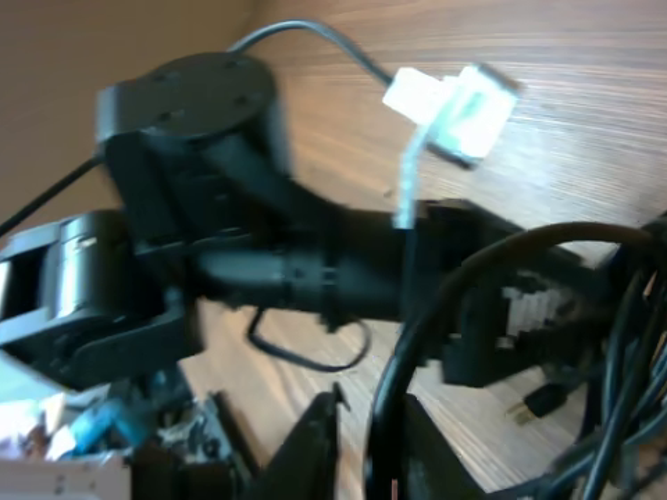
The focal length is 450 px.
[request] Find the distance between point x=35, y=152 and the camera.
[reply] Approximately 785 mm.
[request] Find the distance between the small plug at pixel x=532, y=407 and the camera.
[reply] Approximately 284 mm.
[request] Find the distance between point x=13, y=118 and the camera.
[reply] Approximately 757 mm.
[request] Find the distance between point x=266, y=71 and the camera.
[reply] Approximately 175 mm.
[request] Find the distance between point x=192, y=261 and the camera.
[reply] Approximately 215 mm.
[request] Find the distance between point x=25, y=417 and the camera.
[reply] Approximately 2219 mm.
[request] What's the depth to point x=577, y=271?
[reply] Approximately 172 mm.
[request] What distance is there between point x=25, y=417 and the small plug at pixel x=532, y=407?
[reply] Approximately 2586 mm.
